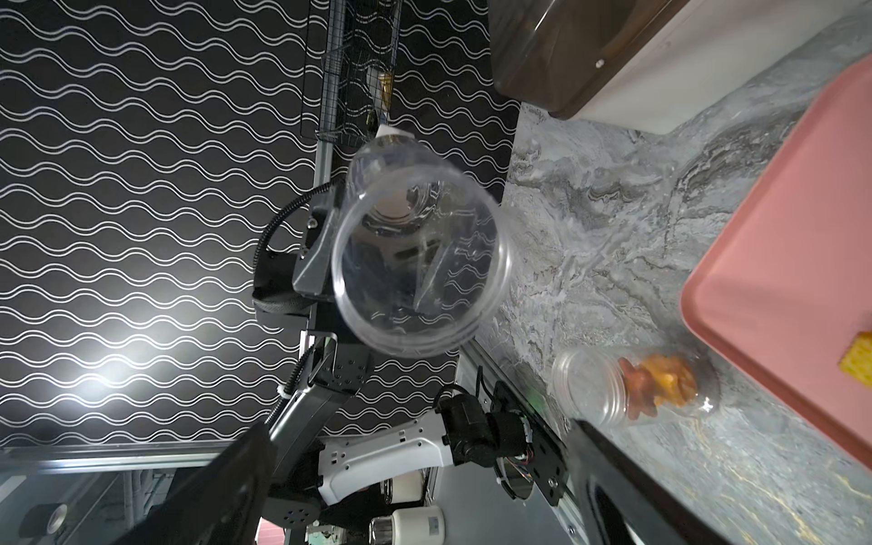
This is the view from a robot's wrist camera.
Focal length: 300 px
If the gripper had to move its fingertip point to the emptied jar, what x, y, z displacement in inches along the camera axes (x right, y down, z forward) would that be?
(6.1, 1.5, 5.8)
